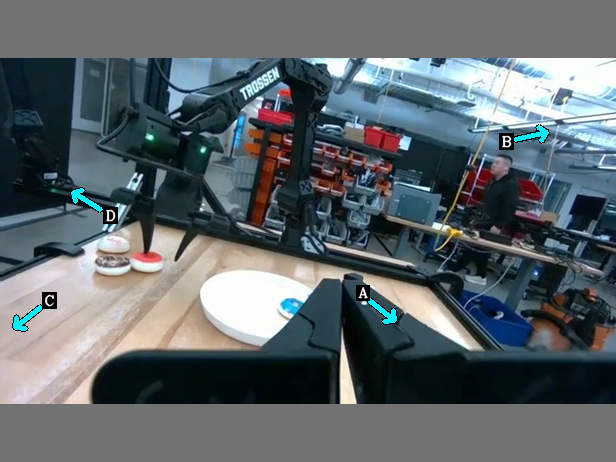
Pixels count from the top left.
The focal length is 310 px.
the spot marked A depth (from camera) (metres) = 0.07
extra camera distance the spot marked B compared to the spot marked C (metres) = 4.27
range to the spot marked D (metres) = 0.73
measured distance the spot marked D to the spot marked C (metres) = 0.51
